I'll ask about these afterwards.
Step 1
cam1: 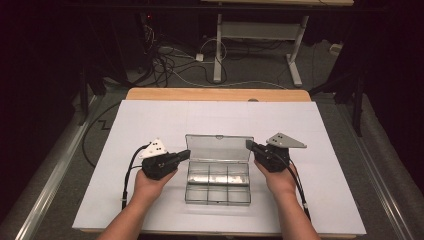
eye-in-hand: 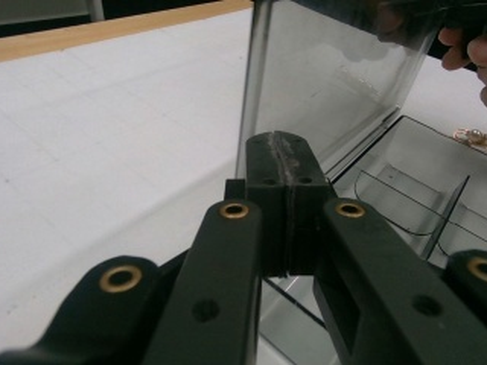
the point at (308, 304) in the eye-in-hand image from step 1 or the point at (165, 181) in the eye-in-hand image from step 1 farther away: the point at (165, 181) in the eye-in-hand image from step 1
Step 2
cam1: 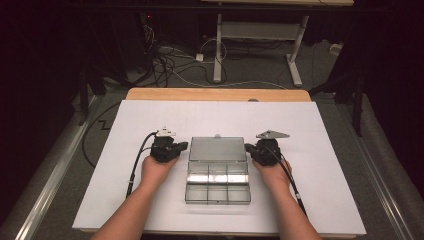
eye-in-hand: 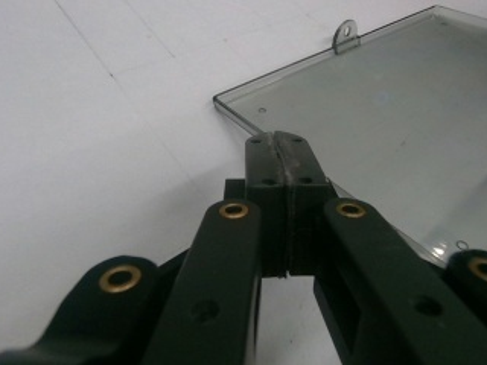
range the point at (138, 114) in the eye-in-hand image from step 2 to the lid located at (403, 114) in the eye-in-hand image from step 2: 132 mm
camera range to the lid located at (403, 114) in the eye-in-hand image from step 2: 170 mm
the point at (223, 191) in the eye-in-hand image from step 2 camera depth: 131 mm
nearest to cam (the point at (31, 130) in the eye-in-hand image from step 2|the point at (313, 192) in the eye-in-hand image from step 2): the point at (313, 192) in the eye-in-hand image from step 2
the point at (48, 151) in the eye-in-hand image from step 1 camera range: 232 mm
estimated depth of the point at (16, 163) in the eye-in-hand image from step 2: 124 mm
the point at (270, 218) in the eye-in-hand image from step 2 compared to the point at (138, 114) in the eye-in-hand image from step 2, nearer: the point at (270, 218) in the eye-in-hand image from step 2
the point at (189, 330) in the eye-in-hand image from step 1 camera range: 49 mm
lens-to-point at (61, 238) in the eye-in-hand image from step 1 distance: 184 mm
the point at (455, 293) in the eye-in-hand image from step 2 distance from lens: 59 mm
